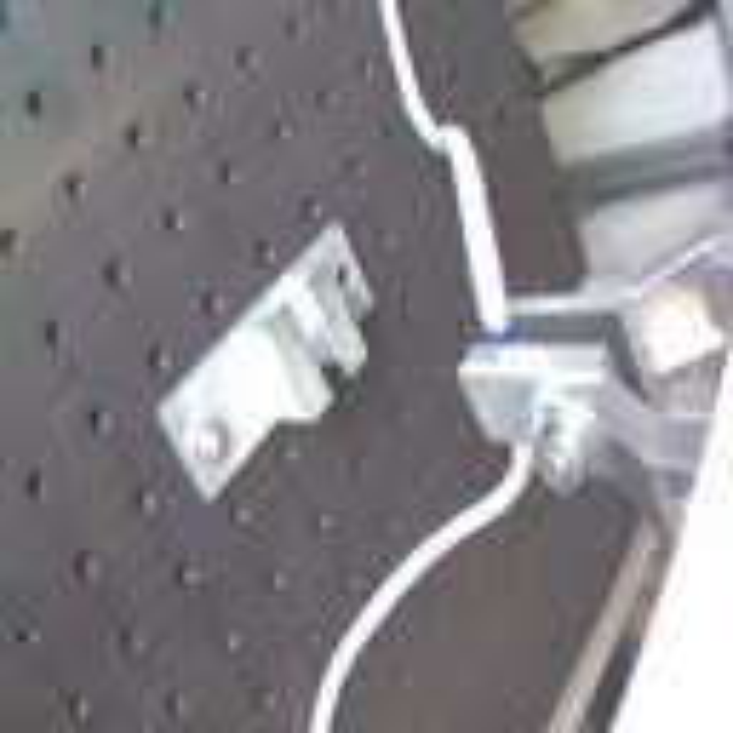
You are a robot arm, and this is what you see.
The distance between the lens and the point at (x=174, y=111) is twenty centimetres.
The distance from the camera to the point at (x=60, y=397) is eighteen centimetres.
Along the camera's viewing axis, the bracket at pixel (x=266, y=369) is twenty-one centimetres out.
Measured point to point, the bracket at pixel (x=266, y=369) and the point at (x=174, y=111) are eight centimetres apart.
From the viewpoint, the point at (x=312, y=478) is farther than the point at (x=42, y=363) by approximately six centimetres.
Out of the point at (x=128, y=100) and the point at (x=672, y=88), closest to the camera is the point at (x=128, y=100).
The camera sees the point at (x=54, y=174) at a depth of eighteen centimetres.
